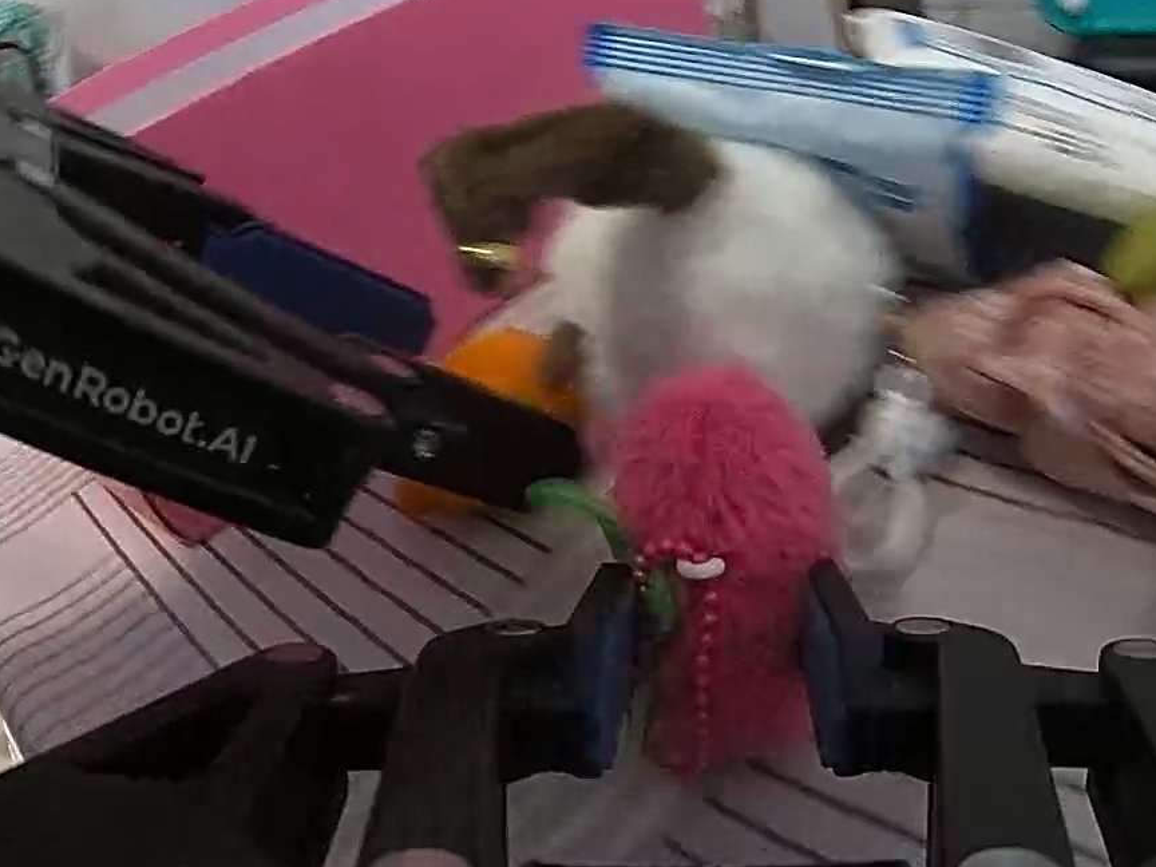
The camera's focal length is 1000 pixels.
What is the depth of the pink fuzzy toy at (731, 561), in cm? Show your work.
Actual span ≈ 6.0 cm
Edge pixels: (705, 368), (757, 754)
Span in pixels = √((757 - 705)² + (754 - 368)²) = 389 px
Distance = focal length · actual span / span in pixels = 1000 · 6.0 / 389 = 15.4 cm
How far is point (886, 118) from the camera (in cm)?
19.8
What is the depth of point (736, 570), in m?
0.135
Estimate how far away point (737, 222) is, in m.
0.197
